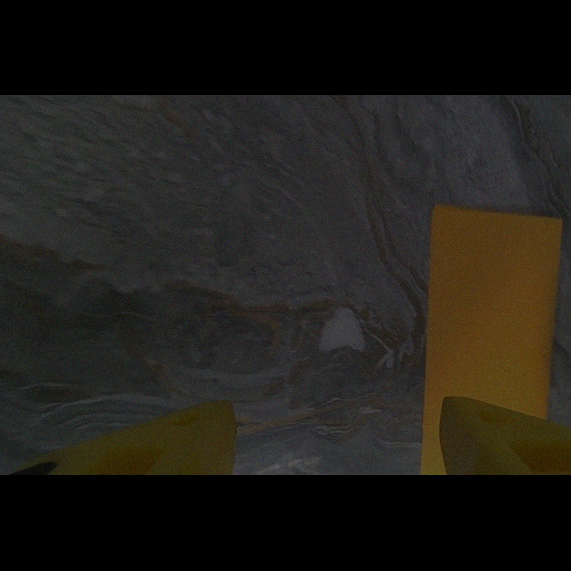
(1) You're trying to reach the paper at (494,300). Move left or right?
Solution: Right
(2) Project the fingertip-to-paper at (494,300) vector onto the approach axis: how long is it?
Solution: Around 11.3 cm
